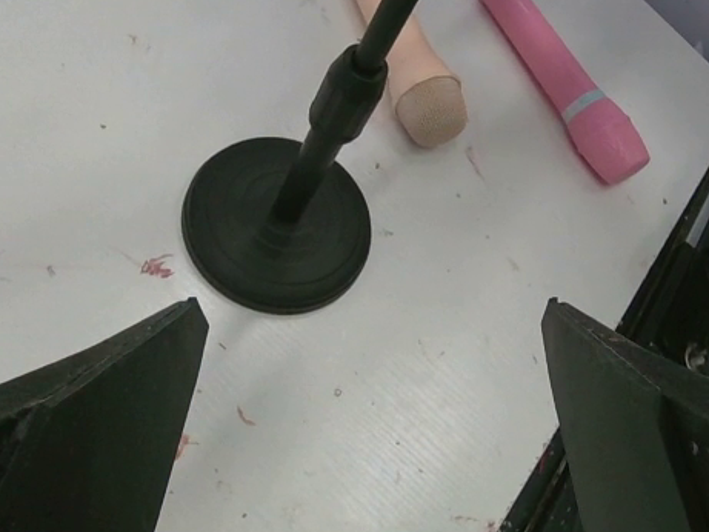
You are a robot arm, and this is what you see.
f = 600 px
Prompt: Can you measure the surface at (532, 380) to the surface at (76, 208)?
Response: 28.4 cm

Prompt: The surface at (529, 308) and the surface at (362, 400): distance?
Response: 13.7 cm

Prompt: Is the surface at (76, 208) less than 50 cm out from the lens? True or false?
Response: true

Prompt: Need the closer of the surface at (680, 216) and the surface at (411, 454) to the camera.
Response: the surface at (411, 454)

